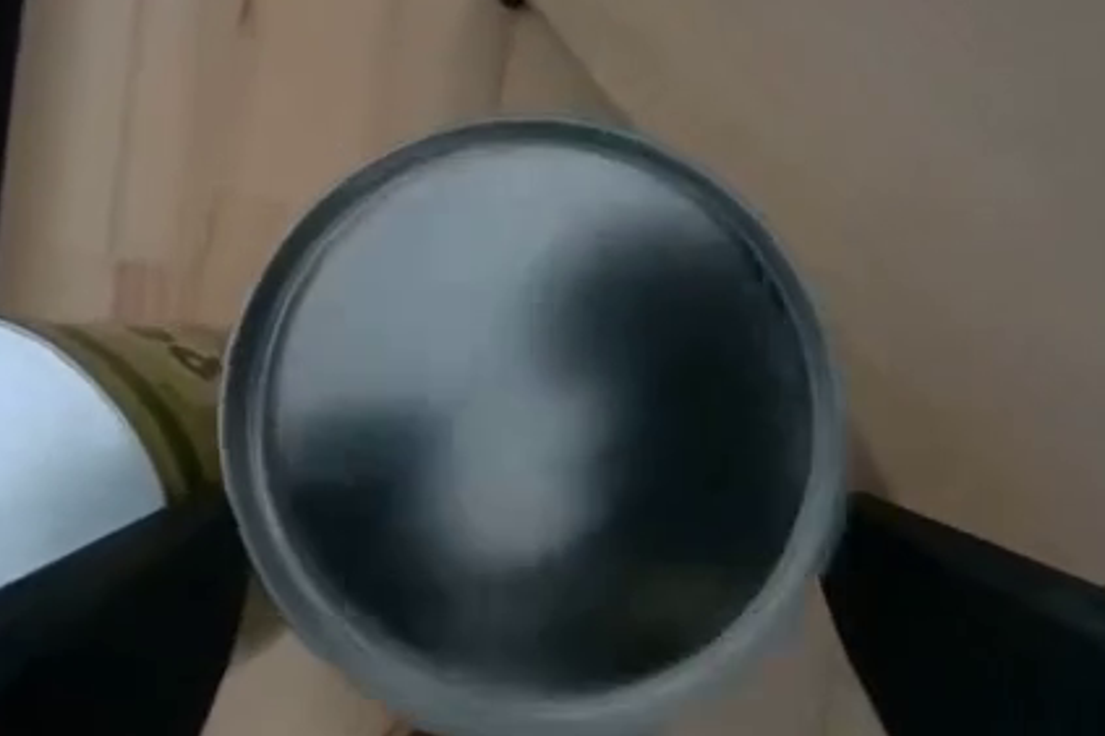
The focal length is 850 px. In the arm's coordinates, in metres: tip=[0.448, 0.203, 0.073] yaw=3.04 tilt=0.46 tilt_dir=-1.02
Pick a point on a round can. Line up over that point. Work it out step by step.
Round can: pixel (534, 429)
Spot straight below the gripper: (554, 532)
Error right in the image ≈ 0.002 m
Error up in the image ≈ 0.014 m
Image right, in the arm's axes = (cos(yaw), sin(yaw)) = (cos(3.04), sin(3.04)) = (-0.995, 0.101)
Image up, in the arm's axes = (-sin(yaw), cos(yaw)) = (-0.101, -0.995)
Move = error right · image right + error up · image up = 0.002 · (-0.995, 0.101) + 0.014 · (-0.101, -0.995) = (-0.003, -0.014) m
Goal = tip + move = (0.448, 0.203) + (-0.003, -0.014) = (0.445, 0.189) m
Length of the move = √((-0.003)² + (-0.014)²) = 0.014 m
Already lined up (within 0.02 m)? 0.014 < 0.02, so yes
